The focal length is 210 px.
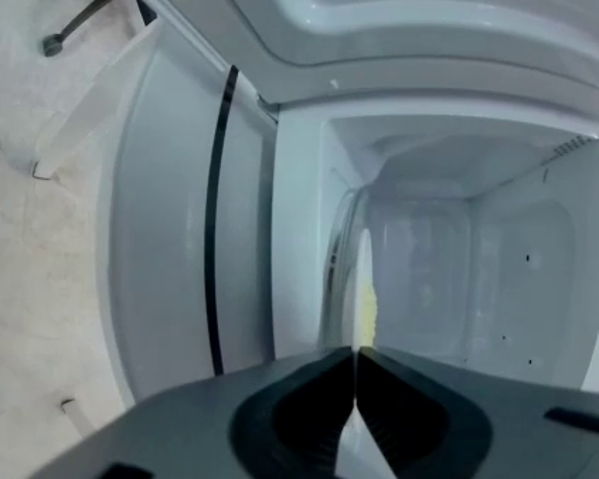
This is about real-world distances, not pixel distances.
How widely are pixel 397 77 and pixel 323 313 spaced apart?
0.139m

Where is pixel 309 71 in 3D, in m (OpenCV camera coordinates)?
(0.001, -0.085, 0.093)

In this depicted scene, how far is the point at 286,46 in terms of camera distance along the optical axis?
0.260 feet

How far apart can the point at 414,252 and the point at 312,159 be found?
9.47 inches

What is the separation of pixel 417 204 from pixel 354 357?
259 mm

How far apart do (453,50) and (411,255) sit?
273mm

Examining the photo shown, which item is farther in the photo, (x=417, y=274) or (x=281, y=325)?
(x=417, y=274)

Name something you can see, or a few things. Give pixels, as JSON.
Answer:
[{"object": "plate", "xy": [363, 288]}]

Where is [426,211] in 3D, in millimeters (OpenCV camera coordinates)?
(185, -42, 274)

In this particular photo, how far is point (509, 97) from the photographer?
0.232 ft

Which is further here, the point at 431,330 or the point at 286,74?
the point at 431,330

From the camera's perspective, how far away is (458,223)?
0.257m

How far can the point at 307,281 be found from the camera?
12.0 cm

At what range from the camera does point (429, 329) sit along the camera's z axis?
0.279 meters

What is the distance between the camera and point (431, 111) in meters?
0.093

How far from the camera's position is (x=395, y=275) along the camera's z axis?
0.296 metres

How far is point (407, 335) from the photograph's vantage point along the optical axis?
29.5 cm
